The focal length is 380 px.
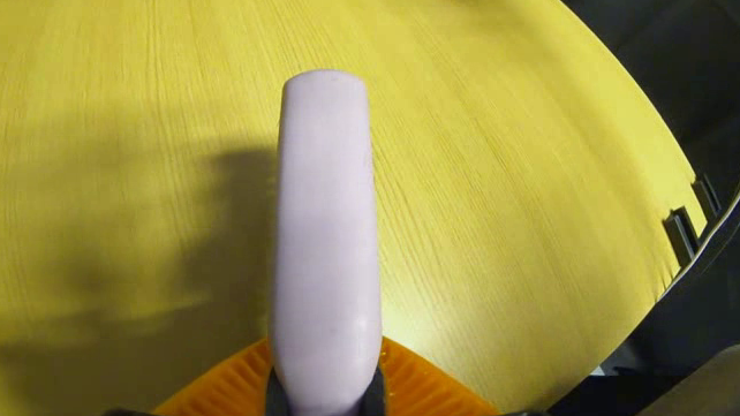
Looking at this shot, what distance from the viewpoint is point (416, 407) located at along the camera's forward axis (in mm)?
94

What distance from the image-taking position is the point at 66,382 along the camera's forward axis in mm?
144

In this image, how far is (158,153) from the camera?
21.3 centimetres

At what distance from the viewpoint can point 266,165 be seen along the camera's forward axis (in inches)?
9.26

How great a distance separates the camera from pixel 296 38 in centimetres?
28.5

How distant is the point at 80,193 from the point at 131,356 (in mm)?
124

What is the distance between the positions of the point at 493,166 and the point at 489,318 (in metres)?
0.14

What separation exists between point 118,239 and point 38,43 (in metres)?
0.24

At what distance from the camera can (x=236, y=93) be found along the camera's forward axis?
247 mm

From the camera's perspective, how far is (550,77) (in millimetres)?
382

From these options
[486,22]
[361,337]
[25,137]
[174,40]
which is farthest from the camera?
[486,22]

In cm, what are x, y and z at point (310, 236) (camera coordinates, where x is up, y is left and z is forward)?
(-1.0, 1.8, 11.4)

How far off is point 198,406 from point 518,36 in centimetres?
49.9

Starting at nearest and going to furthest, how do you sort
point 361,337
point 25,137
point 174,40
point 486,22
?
point 361,337
point 25,137
point 174,40
point 486,22

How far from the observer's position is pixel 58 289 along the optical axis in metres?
0.16

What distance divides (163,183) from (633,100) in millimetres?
612

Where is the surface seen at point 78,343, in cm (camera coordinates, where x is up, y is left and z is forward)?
(-10.1, 16.8, 15.6)

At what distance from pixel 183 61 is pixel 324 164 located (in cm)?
20.9

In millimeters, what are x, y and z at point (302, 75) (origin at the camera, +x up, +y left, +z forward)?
(60, 26, 137)

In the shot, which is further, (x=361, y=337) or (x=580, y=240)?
(x=580, y=240)

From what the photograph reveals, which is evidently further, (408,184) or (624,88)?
(624,88)

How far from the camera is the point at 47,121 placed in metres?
0.19

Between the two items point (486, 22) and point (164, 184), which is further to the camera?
point (486, 22)
